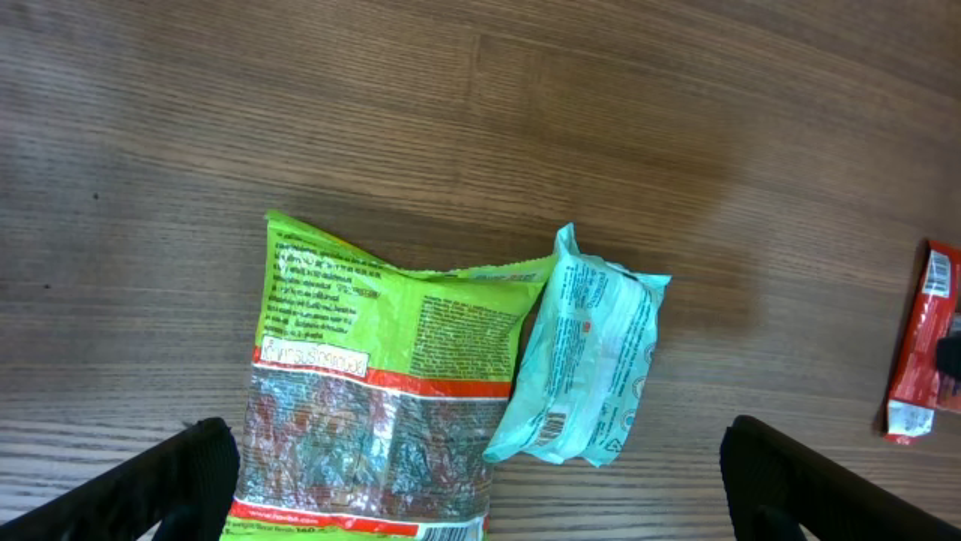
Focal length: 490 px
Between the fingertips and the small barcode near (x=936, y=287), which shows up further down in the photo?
The fingertips.

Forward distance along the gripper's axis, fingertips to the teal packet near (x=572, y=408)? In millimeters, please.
121 mm.

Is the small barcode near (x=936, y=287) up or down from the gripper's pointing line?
Down.

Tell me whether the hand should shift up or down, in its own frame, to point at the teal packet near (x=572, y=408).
Down.

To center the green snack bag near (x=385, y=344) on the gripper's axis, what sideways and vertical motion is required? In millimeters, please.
Left: 45 mm; down: 59 mm.

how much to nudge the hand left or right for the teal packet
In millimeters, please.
Right: 46 mm.

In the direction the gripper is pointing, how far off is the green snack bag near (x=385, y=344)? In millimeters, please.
120 mm.

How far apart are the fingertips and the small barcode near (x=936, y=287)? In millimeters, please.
435 mm.

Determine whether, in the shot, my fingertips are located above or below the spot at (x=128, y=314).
Below.

